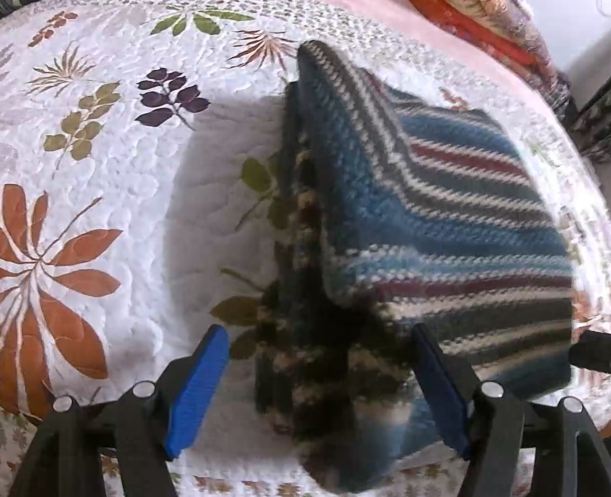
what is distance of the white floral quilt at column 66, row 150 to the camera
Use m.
The depth of the white floral quilt at column 66, row 150 is 0.174 m.
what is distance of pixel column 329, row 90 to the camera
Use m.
The depth of pixel column 329, row 90 is 0.149 m.
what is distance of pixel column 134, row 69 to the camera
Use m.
The depth of pixel column 134, row 69 is 0.224 m.
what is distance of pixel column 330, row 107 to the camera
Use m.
The depth of pixel column 330, row 107 is 0.144 m.
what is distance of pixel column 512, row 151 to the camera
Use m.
The depth of pixel column 512, row 151 is 0.210 m.
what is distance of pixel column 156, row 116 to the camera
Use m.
The depth of pixel column 156, row 116 is 0.208 m.
